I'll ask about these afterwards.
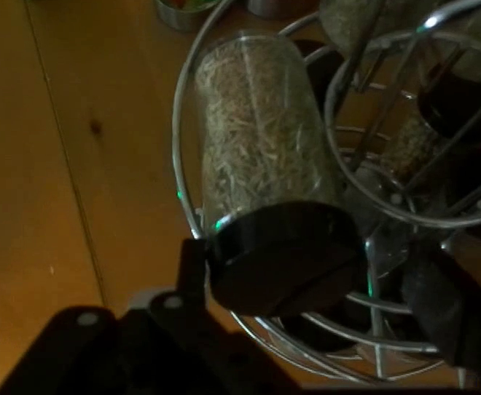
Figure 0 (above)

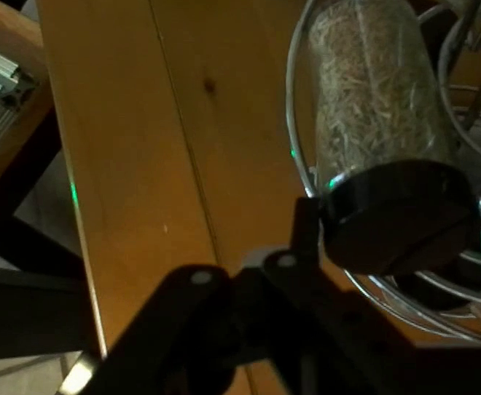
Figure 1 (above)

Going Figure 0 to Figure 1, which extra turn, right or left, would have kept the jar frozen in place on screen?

right

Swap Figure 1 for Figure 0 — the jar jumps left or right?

left

